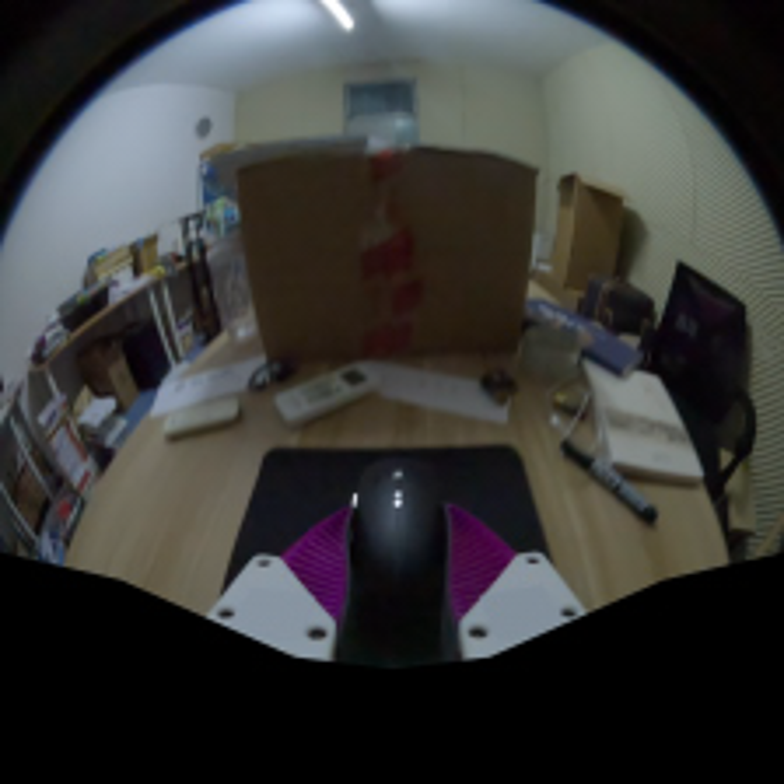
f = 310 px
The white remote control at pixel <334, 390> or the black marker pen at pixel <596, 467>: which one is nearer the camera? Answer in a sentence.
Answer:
For the white remote control at pixel <334, 390> versus the black marker pen at pixel <596, 467>, closer to the camera is the black marker pen.
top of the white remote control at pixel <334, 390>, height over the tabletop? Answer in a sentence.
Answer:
Measured up from the tabletop, the highest point of the white remote control at pixel <334, 390> is at 15 mm.
